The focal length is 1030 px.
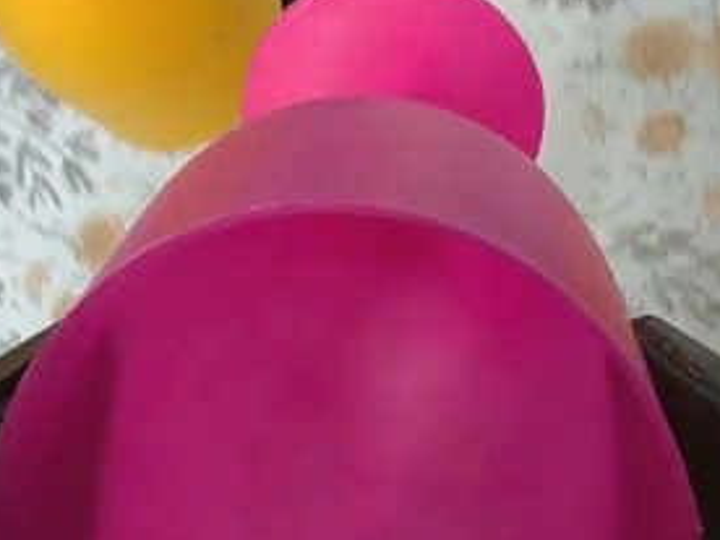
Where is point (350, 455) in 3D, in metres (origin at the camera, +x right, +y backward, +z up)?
(-0.001, -0.134, -0.024)

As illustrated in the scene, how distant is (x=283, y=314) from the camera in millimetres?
134

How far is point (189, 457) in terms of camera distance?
127mm

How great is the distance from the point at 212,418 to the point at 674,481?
56 millimetres

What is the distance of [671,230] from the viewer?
0.43 metres

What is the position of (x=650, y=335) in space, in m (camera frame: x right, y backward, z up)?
(0.038, -0.133, -0.008)

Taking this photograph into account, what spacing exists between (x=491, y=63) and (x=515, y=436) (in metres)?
0.14

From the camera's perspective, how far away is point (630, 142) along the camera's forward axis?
17.50 inches

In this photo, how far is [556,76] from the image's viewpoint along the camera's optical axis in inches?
18.06

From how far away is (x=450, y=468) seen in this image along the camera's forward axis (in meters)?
0.13

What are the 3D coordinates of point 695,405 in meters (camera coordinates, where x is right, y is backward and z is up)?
(0.036, -0.110, -0.014)

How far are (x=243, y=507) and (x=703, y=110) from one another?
0.36m

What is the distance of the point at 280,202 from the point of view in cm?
9.5

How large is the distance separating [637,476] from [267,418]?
4.7 cm

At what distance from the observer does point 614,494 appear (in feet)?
0.39

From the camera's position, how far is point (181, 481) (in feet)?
0.41
